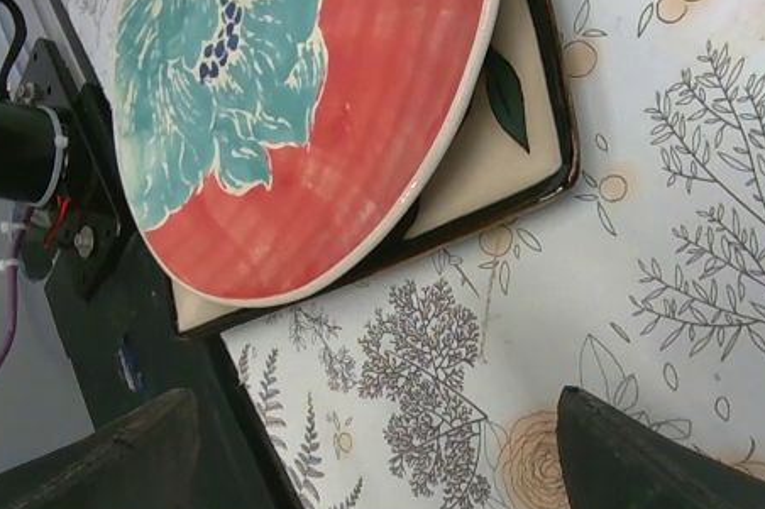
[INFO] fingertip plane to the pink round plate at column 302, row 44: 16.5 cm
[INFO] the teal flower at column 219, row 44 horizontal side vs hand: Left
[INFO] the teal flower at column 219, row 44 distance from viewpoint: 29.3 cm
